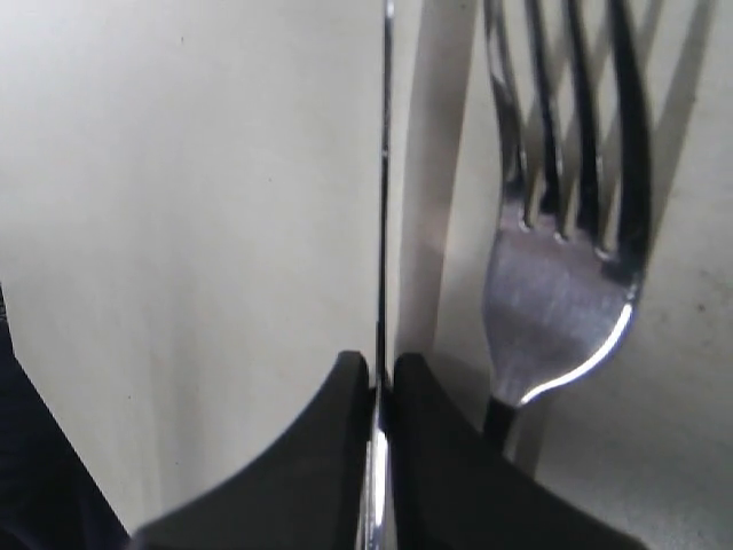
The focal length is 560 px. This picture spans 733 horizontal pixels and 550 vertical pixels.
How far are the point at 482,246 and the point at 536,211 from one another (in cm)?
1.4

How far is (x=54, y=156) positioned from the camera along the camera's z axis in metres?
0.298

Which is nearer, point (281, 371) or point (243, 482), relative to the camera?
point (243, 482)

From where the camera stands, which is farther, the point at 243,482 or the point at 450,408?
the point at 450,408

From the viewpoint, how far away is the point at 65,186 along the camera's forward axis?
0.293 meters

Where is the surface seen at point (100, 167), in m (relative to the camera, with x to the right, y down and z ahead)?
(-0.116, -0.037, 0.249)

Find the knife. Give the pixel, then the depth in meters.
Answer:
(383, 173), 0.121 meters

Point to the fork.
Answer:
(561,276)

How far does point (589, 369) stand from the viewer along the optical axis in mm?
94

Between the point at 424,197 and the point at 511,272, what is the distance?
0.024 m

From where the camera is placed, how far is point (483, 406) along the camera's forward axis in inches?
4.47

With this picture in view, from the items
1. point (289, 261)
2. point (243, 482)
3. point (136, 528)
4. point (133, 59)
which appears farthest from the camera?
point (136, 528)

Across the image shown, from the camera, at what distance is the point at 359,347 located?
140 mm

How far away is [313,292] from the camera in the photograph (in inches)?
5.89

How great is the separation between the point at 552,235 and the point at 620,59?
28mm

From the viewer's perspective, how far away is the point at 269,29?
0.458ft

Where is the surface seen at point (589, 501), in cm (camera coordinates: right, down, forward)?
(3.9, 4.4, 10.0)

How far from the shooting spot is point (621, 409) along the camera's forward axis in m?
0.092

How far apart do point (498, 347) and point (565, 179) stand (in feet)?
0.114
